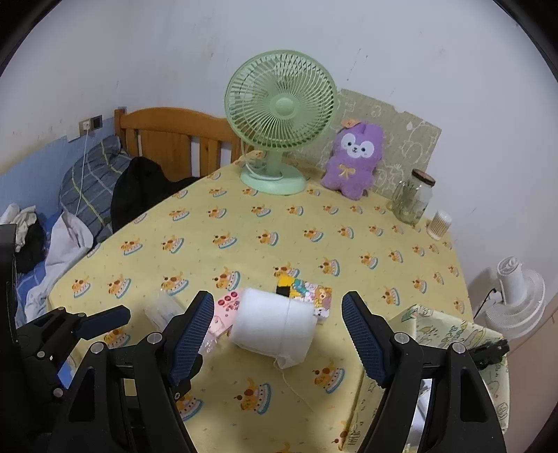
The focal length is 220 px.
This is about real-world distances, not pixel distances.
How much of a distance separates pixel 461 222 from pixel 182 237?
790mm

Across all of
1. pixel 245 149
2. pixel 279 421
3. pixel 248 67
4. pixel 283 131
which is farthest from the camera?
pixel 245 149

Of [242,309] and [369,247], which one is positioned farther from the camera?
[369,247]

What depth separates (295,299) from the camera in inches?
9.42

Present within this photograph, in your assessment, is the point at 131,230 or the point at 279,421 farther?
the point at 131,230

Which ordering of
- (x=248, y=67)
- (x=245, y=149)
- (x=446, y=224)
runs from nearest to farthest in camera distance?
(x=248, y=67) → (x=446, y=224) → (x=245, y=149)

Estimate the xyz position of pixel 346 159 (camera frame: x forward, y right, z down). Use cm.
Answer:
(50.8, 17.8, -20.5)

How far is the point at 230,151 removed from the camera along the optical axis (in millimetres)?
753

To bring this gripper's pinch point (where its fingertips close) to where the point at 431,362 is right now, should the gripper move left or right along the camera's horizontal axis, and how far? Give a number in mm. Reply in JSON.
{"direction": "right", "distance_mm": 60}

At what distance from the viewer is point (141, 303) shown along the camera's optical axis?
0.773 feet

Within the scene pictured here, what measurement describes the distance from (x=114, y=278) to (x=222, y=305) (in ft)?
0.582

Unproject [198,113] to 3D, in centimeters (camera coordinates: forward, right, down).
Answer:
(67.8, -29.8, -47.5)

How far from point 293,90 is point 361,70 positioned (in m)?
0.307

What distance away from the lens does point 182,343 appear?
0.238 ft

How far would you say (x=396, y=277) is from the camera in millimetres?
347

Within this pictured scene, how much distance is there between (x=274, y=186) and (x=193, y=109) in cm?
54.5

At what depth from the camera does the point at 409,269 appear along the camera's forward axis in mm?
369

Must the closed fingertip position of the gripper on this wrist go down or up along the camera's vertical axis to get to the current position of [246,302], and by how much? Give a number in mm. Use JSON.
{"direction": "down", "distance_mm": 36}

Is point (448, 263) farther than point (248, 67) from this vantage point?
Yes

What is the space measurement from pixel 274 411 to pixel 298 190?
46.7 cm

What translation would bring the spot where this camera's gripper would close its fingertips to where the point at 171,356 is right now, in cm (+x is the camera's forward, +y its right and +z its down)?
(-6.5, -4.1, 0.7)

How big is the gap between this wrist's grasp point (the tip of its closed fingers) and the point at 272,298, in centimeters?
11.1

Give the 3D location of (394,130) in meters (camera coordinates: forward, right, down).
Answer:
(0.488, 0.332, -0.309)

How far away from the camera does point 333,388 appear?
0.646 feet

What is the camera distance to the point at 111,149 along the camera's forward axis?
0.845 m

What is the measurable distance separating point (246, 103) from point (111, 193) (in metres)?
0.738

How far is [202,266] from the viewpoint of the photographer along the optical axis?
304 mm
